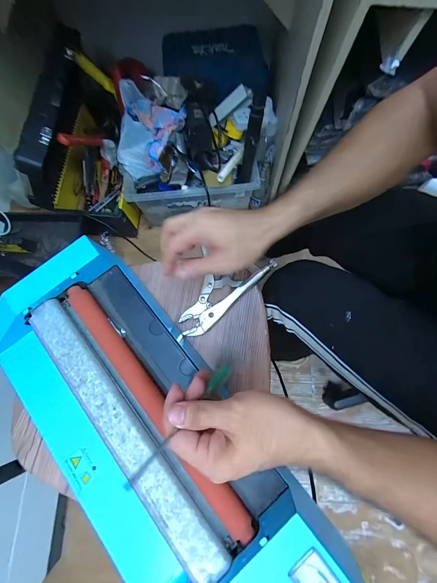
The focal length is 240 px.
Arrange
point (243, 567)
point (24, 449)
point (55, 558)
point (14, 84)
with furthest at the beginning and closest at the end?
1. point (14, 84)
2. point (55, 558)
3. point (24, 449)
4. point (243, 567)

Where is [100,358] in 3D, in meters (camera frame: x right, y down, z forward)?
(-0.142, 0.081, 0.291)

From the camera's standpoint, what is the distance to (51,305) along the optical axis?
11.94 inches

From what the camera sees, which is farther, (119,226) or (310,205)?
(119,226)

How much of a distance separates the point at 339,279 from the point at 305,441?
264 millimetres

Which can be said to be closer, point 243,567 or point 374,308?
point 243,567

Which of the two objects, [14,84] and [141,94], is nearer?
[141,94]

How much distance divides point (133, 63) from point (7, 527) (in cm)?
156.7

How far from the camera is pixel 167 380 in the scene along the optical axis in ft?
0.978

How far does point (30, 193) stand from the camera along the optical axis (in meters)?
0.693

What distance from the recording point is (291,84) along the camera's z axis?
584 millimetres

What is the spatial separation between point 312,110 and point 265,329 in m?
0.502

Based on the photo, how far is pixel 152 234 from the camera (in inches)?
36.01

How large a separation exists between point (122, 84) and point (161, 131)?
0.625ft

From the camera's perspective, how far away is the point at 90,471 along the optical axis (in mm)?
282

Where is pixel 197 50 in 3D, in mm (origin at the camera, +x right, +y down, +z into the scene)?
(-66, -735, 737)

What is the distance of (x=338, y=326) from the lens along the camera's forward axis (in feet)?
1.178

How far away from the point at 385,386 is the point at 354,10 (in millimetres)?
554

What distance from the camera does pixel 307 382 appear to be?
0.764 metres

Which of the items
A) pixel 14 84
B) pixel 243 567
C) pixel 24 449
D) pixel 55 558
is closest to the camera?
pixel 243 567

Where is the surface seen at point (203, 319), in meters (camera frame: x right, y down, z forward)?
(-0.022, 0.042, 0.366)

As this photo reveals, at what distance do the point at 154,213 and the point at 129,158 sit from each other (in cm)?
16.6

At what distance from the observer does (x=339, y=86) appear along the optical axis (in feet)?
1.685
